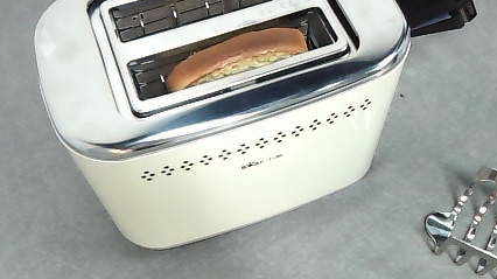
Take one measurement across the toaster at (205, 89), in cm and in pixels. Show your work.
True span ~ 23.3 cm
Opposite edges: (64, 146), (400, 12)
Span in pixels = sqrt((400 - 64)**2 + (146 - 12)**2) = 362 px
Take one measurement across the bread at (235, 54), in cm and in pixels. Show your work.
True span ~ 9.4 cm
Opposite edges: (169, 73), (303, 35)
Span in pixels = sqrt((303 - 169)**2 + (73 - 35)**2) = 139 px
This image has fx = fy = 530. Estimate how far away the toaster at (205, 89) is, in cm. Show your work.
Depth = focal length * true span / span in pixels = 530 * 23.3 / 362 = 34.1 cm
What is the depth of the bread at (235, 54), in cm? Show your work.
Depth = focal length * true span / span in pixels = 530 * 9.4 / 139 = 35.8 cm
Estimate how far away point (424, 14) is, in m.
0.521
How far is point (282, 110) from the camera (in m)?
0.330
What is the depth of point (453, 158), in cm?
51.5
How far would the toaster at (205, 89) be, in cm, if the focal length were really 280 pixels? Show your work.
Depth = focal length * true span / span in pixels = 280 * 23.3 / 362 = 18.0 cm
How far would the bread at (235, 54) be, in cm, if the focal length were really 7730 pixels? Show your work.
Depth = focal length * true span / span in pixels = 7730 * 9.4 / 139 = 522.7 cm
